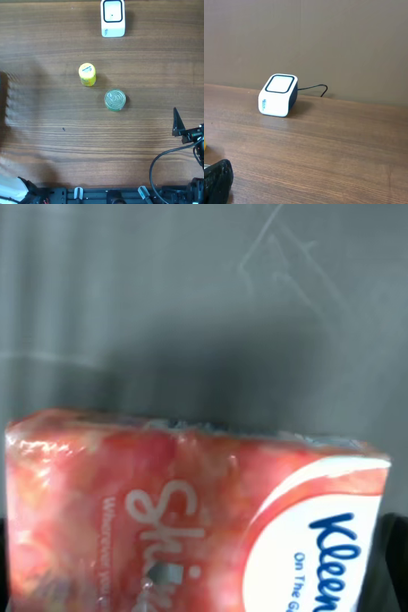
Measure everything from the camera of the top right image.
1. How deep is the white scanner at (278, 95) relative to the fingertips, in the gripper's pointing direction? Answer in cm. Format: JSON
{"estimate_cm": 39.4}
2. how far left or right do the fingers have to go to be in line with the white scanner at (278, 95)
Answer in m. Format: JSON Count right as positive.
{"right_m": -0.120}
